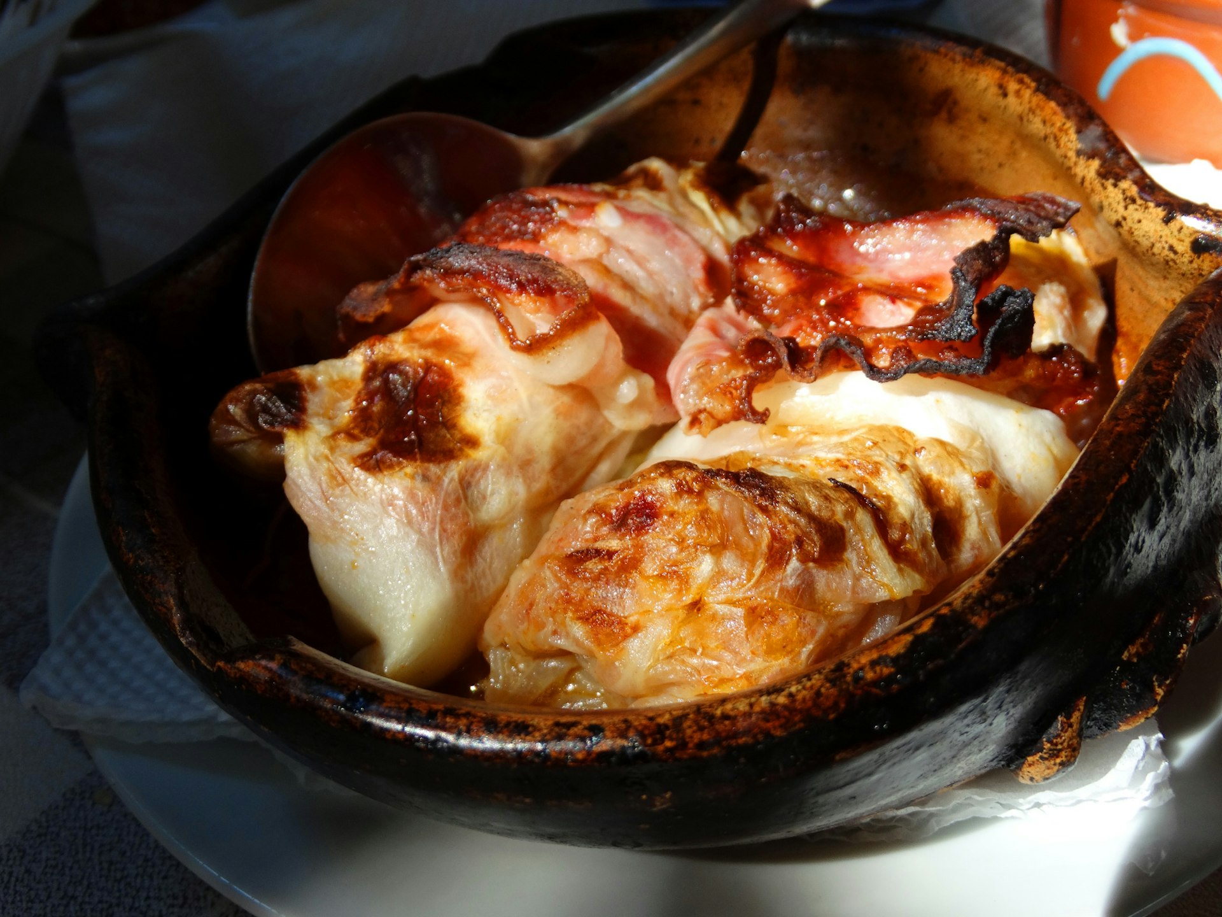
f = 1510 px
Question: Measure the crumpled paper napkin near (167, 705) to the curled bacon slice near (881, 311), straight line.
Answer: About 0.145 meters

